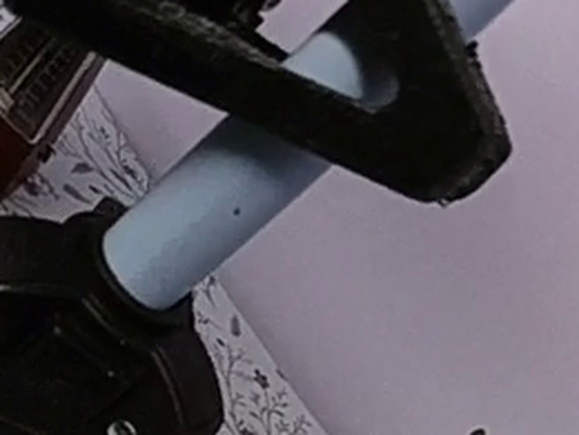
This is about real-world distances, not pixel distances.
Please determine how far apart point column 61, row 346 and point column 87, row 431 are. Approximately 1.6 centimeters
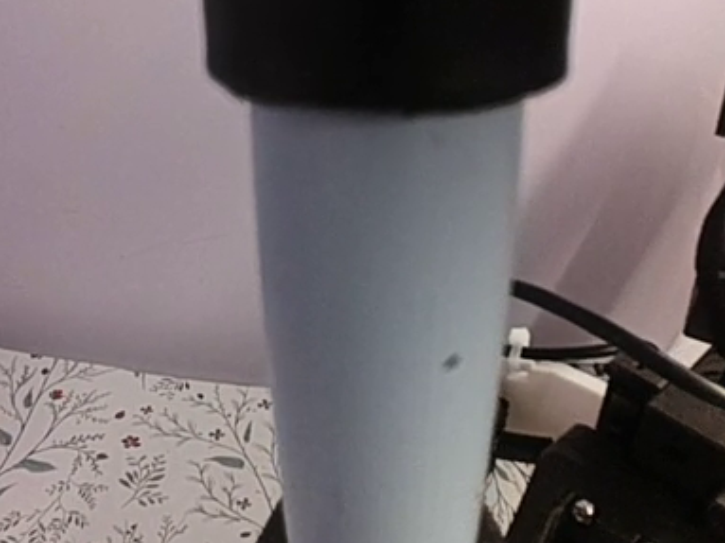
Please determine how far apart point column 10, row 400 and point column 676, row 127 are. Approximately 70.8 centimeters
